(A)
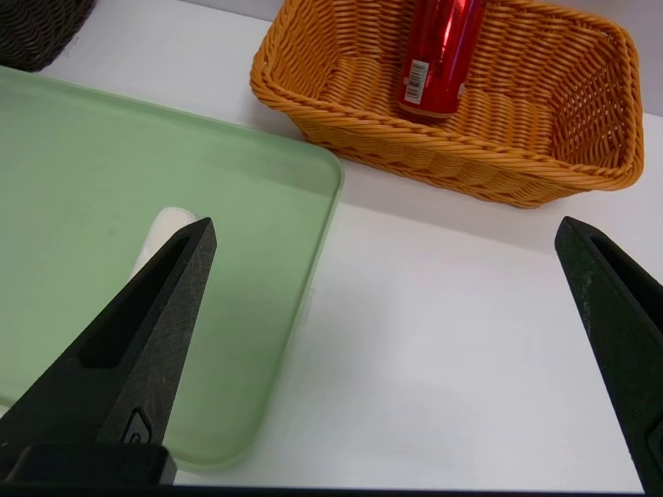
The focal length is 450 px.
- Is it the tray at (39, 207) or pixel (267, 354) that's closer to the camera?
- I'd say pixel (267, 354).
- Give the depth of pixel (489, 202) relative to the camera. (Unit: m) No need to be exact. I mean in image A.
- Approximately 0.40 meters.
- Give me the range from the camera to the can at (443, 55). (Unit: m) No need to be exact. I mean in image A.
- I'd estimate 0.37 meters.
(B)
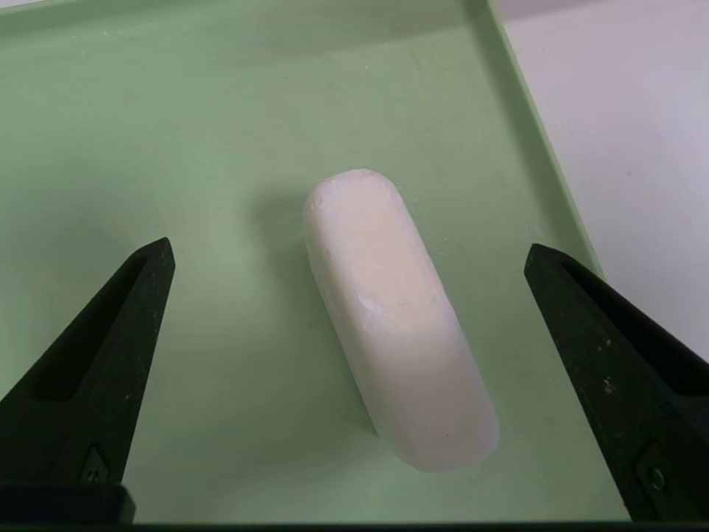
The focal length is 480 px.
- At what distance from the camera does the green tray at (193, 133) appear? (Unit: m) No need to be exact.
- Somewhere near 0.19 meters.
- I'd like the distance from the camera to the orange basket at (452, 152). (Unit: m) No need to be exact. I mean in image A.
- It's roughly 0.31 meters from the lens.
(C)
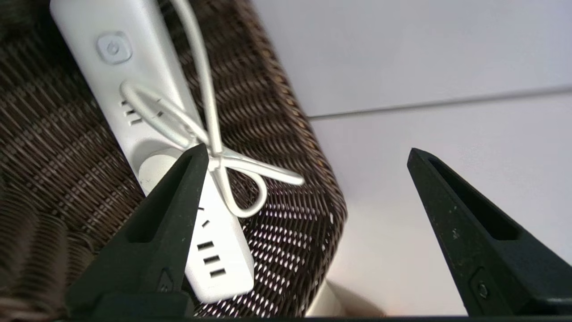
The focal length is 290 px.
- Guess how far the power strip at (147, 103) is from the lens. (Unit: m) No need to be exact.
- 0.18 meters, roughly.
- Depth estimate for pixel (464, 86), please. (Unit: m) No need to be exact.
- About 0.16 meters.
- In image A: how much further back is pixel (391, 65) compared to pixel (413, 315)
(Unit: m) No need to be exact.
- 0.12 meters, approximately.
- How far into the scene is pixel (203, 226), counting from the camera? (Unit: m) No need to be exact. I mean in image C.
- Its depth is about 0.22 meters.
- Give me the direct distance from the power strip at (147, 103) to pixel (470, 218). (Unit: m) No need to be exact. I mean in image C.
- Roughly 0.18 meters.
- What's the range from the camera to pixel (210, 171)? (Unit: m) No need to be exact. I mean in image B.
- It's roughly 0.19 meters from the lens.
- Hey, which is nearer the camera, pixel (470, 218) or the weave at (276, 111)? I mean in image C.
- Should be pixel (470, 218).
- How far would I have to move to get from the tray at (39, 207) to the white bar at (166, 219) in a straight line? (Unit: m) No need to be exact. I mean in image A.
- Straight line: 0.14 meters.
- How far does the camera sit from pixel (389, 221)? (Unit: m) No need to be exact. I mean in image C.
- Maybe 0.29 meters.
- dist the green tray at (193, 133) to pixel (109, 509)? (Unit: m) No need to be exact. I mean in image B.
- ~0.17 meters
